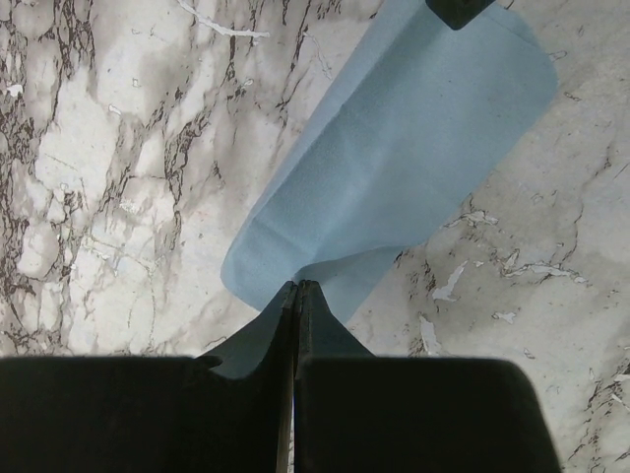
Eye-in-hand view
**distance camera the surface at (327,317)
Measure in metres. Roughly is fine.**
0.10 metres

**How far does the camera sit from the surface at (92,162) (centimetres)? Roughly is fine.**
19 centimetres

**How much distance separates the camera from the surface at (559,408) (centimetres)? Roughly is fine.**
16 centimetres

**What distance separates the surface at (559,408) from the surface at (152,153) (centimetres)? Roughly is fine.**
21 centimetres

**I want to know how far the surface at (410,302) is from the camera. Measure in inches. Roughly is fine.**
7 inches

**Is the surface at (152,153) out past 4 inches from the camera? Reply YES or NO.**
YES

